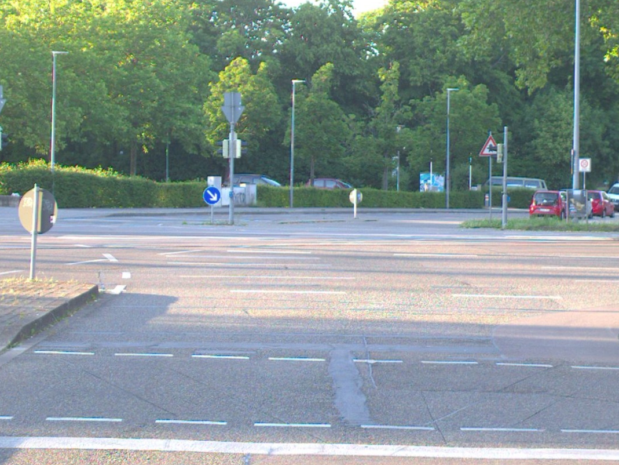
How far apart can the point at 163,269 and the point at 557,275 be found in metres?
6.06

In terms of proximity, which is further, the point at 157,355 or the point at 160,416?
the point at 157,355

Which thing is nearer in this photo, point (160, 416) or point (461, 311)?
point (160, 416)

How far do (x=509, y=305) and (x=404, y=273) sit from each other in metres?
5.41

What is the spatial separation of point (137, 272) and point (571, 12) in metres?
39.3

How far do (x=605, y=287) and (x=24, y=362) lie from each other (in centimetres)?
1365

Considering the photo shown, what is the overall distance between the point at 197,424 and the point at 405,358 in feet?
17.0

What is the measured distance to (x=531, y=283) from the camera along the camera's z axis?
95.5 feet

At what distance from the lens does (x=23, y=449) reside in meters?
11.5

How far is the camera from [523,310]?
24.3m

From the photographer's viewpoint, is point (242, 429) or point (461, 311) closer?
point (242, 429)

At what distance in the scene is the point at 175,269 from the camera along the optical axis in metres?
30.1

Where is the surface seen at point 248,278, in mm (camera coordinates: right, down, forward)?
(-893, 660, 28943)

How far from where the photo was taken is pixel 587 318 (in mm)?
23377

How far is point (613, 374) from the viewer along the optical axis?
1713 cm

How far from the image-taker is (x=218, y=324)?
20877 mm

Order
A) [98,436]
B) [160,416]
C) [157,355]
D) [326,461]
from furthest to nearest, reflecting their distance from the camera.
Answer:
[157,355], [160,416], [98,436], [326,461]

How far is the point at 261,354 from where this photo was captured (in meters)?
17.8

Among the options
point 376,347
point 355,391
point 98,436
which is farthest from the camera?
point 376,347

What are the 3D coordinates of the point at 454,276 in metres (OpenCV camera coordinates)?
(2.20, 0.67, 30.02)

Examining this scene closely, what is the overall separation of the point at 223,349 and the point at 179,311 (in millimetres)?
4339

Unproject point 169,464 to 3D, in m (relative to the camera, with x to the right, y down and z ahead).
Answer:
(-0.78, 1.28, 11.11)

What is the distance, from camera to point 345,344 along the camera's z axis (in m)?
18.8
